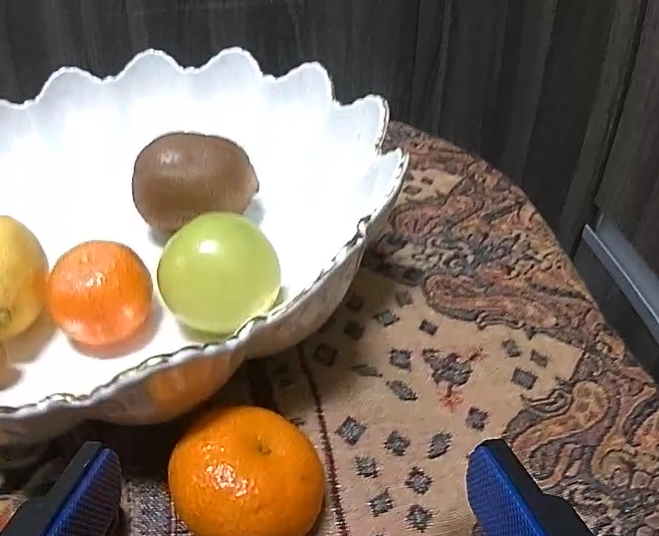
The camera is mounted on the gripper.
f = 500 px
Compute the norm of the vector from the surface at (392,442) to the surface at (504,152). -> 46.5 centimetres.
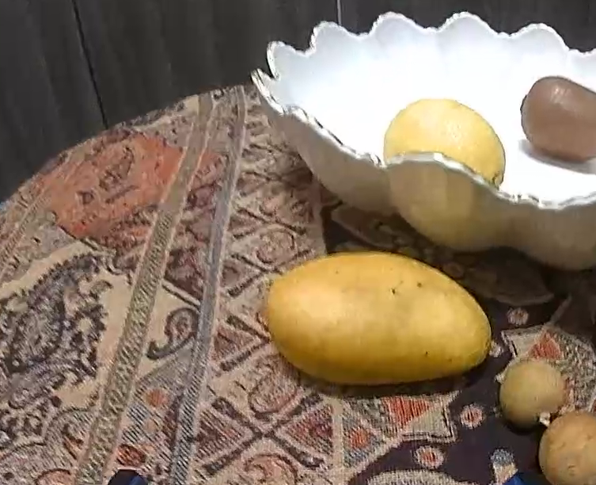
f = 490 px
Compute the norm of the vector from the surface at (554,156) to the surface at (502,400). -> 19.8 centimetres.
